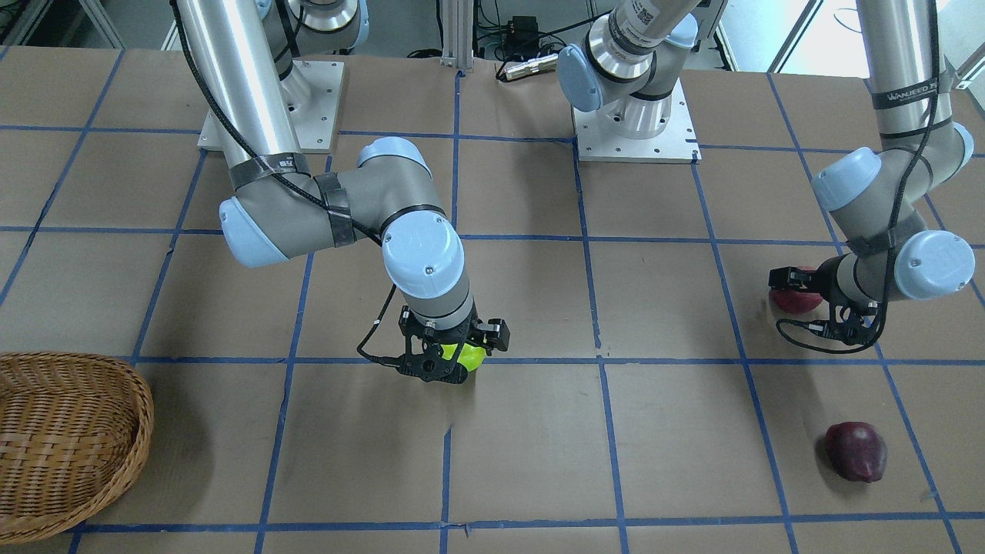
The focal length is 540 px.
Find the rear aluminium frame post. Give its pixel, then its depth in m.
(457, 52), 1.160 m
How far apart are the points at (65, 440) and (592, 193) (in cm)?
92.5
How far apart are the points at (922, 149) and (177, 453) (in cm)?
106.2
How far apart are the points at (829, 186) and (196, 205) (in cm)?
100.8
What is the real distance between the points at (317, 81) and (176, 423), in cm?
72.2
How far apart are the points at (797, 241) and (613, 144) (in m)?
0.39
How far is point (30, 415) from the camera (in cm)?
76.4
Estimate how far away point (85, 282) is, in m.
0.89
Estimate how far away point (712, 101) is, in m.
1.18
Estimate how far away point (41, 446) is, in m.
0.74
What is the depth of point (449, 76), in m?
1.17
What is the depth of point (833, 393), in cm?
86.0
